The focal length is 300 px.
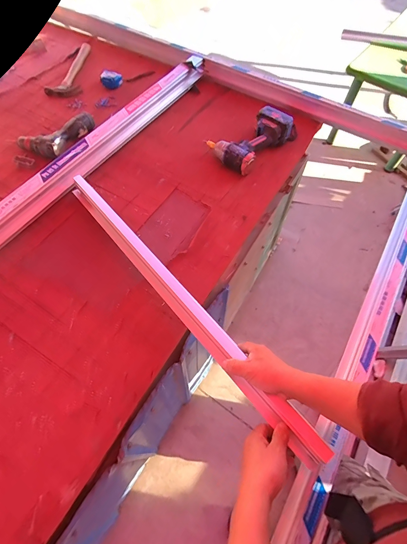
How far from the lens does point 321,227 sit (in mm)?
1772

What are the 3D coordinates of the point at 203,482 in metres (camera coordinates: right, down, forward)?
(-0.001, 0.795, 1.121)

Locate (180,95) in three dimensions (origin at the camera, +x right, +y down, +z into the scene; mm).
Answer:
(-84, -652, 1095)

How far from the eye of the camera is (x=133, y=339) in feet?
2.115

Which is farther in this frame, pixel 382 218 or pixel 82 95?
pixel 382 218

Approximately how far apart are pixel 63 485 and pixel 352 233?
177.8cm

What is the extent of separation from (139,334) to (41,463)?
28.0 centimetres

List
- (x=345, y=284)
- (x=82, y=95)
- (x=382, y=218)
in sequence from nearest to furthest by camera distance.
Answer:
(x=82, y=95), (x=345, y=284), (x=382, y=218)

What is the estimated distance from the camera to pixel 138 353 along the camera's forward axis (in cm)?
63.0

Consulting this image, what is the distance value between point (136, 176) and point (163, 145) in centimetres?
16.0

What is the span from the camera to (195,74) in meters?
1.068

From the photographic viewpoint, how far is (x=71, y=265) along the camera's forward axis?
72.9 cm

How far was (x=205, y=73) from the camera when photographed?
1125 millimetres

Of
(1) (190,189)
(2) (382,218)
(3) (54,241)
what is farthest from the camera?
(2) (382,218)

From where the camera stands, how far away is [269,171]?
0.931m

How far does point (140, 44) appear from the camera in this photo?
3.819 ft

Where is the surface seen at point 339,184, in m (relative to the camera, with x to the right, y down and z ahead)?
(0.895, -0.573, 1.954)

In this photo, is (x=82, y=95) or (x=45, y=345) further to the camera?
(x=82, y=95)

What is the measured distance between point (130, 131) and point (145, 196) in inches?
8.25

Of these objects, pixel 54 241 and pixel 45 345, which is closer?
pixel 45 345

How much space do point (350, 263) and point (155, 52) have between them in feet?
4.554

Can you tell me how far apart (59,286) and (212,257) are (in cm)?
37.4

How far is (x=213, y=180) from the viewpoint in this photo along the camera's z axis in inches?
34.14
